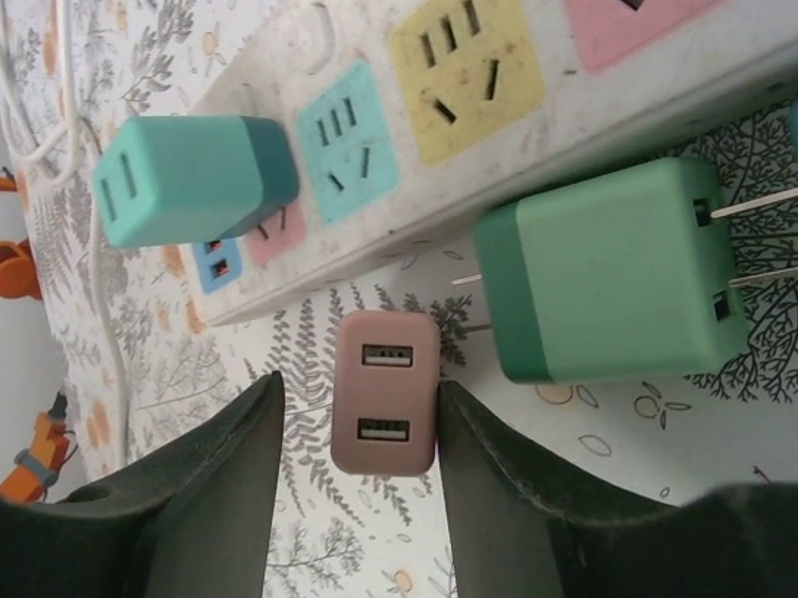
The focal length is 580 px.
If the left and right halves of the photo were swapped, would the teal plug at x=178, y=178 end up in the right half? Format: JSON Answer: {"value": "yes"}
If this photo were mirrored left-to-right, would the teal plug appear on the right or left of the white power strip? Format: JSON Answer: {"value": "right"}
